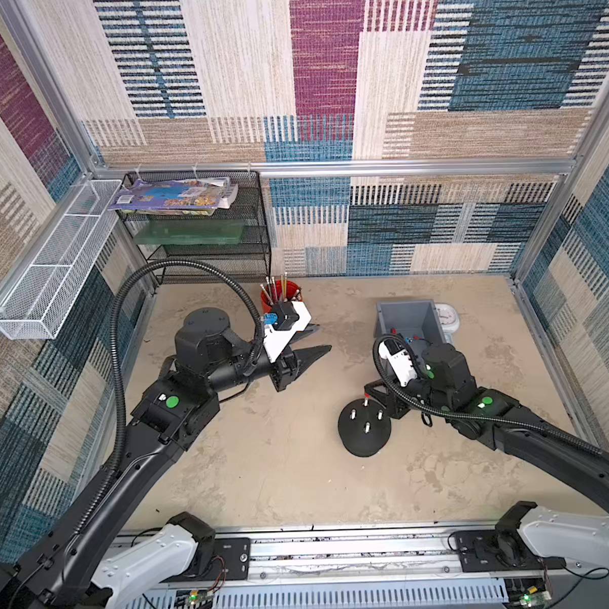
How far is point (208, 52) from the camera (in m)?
0.764
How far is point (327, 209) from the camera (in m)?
1.084
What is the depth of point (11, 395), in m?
0.709
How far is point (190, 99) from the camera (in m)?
0.835
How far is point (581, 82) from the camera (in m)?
0.830
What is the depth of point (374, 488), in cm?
83.5
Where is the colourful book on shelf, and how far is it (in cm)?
(203, 196), 83.1 cm
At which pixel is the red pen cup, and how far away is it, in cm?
(279, 292), 102.2 cm
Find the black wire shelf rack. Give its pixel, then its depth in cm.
(222, 243), 95.7 cm
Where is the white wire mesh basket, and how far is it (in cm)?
(31, 310), 70.5 cm
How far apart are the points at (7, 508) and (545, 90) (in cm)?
135.8
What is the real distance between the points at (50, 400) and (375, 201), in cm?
90.9
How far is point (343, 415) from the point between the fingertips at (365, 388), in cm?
10.8
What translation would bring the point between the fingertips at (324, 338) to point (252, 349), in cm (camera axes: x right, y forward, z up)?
-10.4, -6.9, -1.2
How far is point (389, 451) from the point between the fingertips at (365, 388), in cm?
19.3
